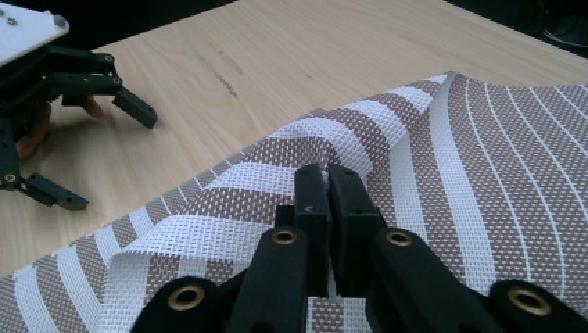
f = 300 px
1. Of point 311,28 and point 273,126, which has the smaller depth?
point 273,126
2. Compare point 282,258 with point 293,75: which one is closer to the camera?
point 282,258
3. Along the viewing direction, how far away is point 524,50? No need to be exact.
about 343 mm
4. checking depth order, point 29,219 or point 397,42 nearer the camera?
point 29,219
